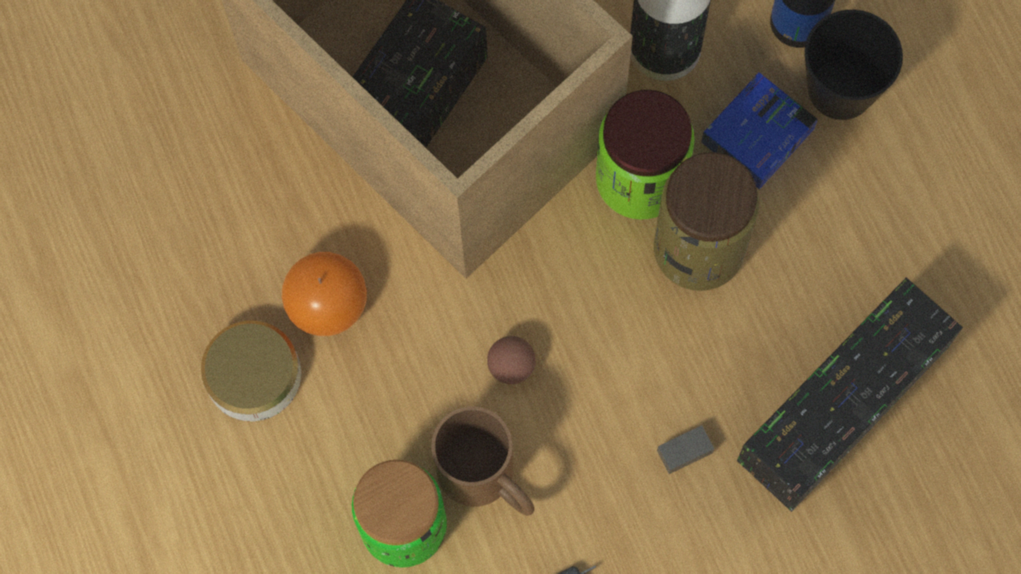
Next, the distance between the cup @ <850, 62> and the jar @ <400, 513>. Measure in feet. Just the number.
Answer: 2.0
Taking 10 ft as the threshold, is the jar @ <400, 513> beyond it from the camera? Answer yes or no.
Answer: no
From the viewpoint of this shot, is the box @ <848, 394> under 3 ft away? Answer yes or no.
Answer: no
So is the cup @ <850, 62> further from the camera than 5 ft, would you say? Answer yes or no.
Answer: yes
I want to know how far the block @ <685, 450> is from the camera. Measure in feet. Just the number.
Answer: 6.0
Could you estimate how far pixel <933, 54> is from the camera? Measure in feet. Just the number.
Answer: 6.4
